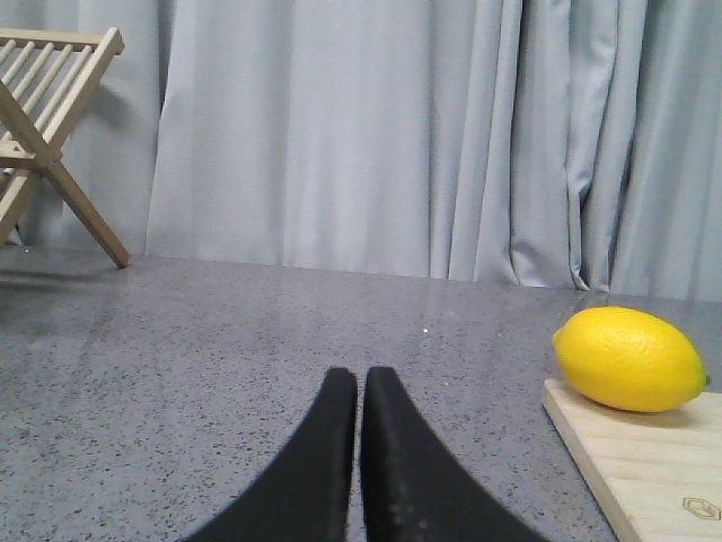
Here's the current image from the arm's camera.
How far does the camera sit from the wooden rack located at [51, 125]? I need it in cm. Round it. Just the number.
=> 54
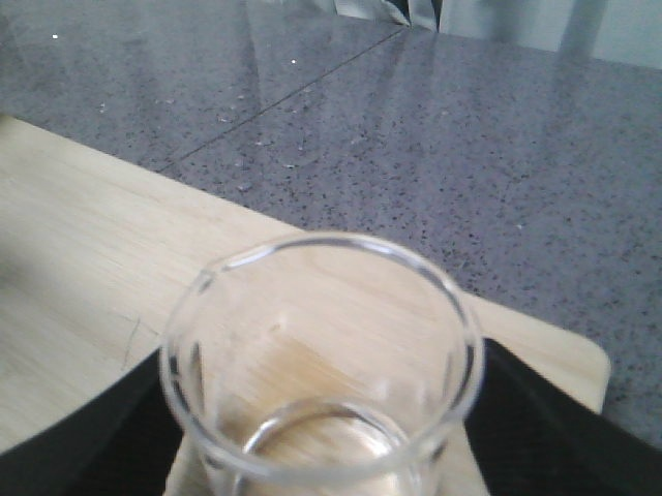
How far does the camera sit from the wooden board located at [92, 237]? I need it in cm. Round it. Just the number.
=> 19
